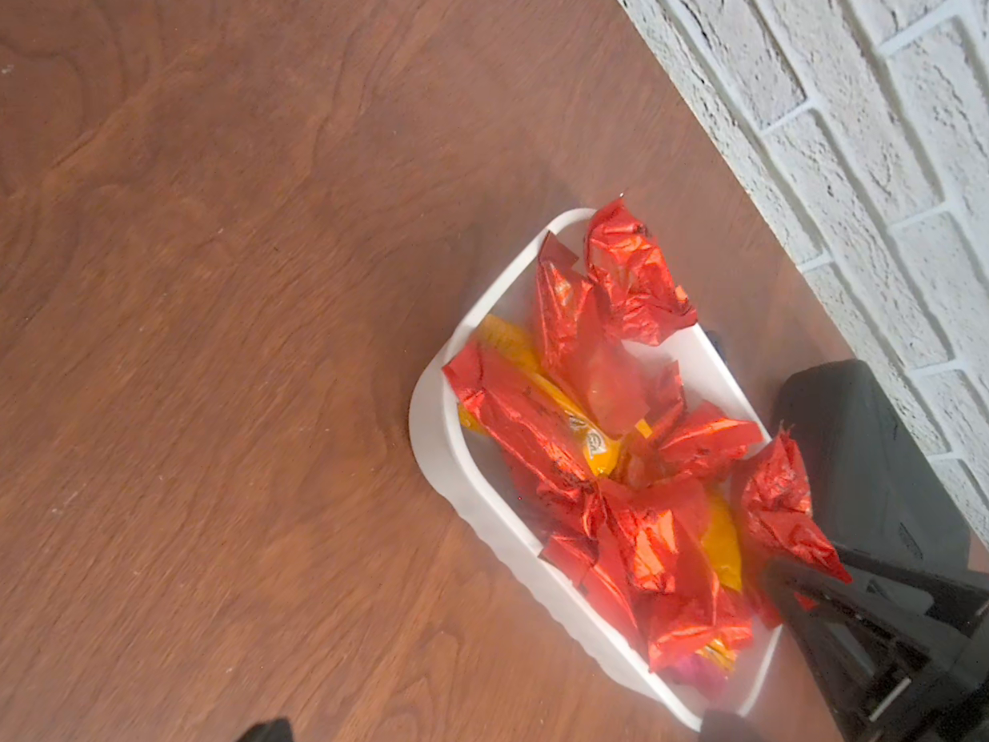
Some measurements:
Of the white storage box and the red sachet located at (648,304), the one sitting further away is the red sachet.
In real life, the red sachet located at (648,304) is about 6.9 cm long.
